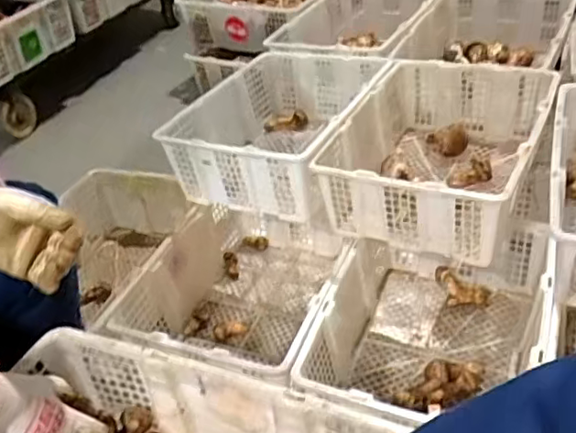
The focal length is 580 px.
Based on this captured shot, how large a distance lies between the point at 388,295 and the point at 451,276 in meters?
0.136

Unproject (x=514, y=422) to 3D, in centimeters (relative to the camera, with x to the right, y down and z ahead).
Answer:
(13.0, 11.8, 33.2)

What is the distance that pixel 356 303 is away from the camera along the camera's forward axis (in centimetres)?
118.0

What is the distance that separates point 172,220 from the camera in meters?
1.375

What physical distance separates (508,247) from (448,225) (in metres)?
0.245

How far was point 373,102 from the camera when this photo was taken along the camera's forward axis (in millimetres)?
1192

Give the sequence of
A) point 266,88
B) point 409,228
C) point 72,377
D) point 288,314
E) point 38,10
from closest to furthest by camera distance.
point 72,377 < point 409,228 < point 288,314 < point 266,88 < point 38,10

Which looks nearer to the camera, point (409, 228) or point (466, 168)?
point (409, 228)

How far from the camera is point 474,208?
0.922m

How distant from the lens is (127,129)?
2.127 m

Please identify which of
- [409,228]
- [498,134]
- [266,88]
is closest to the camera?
[409,228]

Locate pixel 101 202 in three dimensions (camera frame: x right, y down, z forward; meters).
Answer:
(-0.458, -0.035, 1.447)

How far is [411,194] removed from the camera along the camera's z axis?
0.937m

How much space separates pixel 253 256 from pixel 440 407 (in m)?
0.560

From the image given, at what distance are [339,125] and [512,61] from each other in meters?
0.752

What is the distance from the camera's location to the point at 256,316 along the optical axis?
3.934 ft

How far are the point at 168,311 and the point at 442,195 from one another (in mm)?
585

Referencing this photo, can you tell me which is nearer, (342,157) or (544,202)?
(342,157)

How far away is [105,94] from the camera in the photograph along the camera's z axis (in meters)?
2.119

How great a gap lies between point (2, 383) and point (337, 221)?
2.136 ft

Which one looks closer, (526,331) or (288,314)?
(526,331)

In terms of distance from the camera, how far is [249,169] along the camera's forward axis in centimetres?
109.1

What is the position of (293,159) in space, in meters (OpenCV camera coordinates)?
(0.010, -0.099, 1.006)
